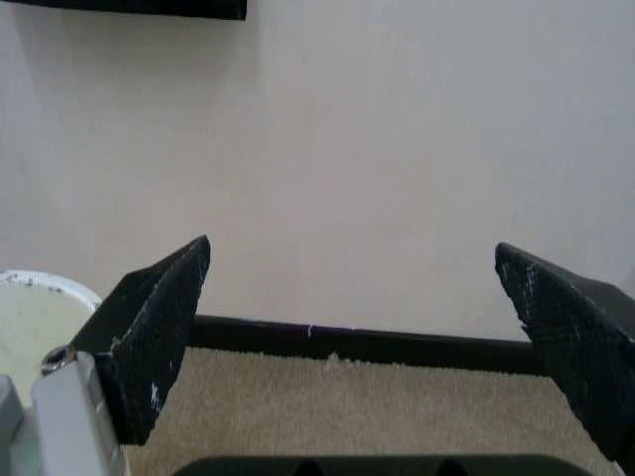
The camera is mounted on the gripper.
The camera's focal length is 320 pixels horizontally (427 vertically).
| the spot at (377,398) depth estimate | 20.5 inches |
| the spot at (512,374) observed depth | 21.8 inches |
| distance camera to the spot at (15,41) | 16.2 inches |
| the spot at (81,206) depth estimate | 19.4 inches |
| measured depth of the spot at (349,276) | 20.5 inches |
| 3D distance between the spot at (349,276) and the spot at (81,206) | 16.9 inches |
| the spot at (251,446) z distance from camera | 18.4 inches |
